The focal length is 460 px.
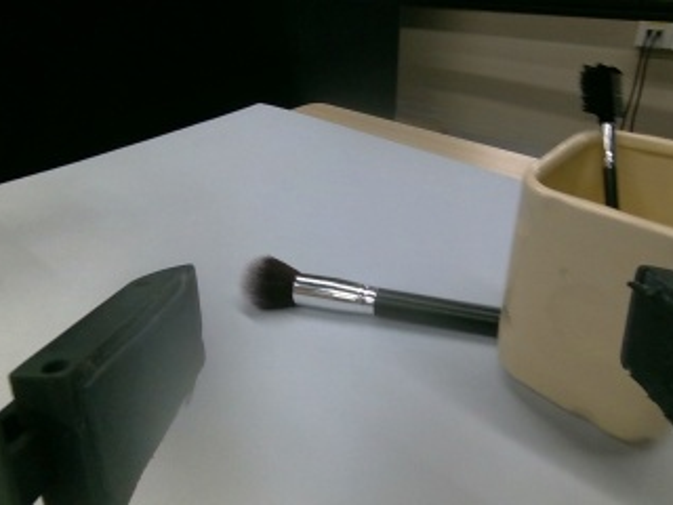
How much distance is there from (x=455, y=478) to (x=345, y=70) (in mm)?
1324

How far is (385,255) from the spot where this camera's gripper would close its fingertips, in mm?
216

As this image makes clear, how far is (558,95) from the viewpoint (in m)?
1.35

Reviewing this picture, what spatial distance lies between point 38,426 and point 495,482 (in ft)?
0.59

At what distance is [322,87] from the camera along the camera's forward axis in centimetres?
137.3

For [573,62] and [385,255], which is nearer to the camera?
[385,255]

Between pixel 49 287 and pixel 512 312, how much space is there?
1.009 ft

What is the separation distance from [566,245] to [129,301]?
149 millimetres

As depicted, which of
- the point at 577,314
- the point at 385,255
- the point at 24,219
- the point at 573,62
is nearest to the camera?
the point at 577,314

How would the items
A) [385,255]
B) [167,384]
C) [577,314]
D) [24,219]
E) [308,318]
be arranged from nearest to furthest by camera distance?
[167,384], [577,314], [308,318], [385,255], [24,219]

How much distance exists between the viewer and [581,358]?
0.595 ft

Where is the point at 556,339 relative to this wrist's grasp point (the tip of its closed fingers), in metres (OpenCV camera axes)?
(0.076, 0.031, 0.076)

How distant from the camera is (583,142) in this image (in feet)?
0.66

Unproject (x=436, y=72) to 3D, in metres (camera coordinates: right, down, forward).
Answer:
(0.359, -0.644, 1.607)

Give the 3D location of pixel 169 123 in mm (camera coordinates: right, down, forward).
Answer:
(-412, -322, 1166)

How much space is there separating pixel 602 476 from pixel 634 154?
0.469ft

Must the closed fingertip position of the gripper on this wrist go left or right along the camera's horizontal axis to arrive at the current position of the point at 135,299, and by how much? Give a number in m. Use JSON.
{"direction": "left", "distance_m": 0.050}

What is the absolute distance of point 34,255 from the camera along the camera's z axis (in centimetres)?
36.9

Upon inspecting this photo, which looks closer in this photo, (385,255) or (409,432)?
(409,432)

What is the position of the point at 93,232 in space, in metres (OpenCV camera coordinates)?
(-0.198, -0.016, 0.390)

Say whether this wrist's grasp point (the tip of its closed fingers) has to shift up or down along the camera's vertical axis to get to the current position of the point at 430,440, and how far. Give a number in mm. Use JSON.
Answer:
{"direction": "down", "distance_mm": 80}

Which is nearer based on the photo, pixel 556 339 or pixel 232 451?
pixel 556 339

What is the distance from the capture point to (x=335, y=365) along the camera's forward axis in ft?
0.81

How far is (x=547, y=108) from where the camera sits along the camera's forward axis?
1.39 metres

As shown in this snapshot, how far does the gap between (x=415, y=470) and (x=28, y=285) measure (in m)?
0.29

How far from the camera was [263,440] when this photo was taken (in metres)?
0.21

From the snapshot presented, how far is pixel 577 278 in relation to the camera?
167 millimetres
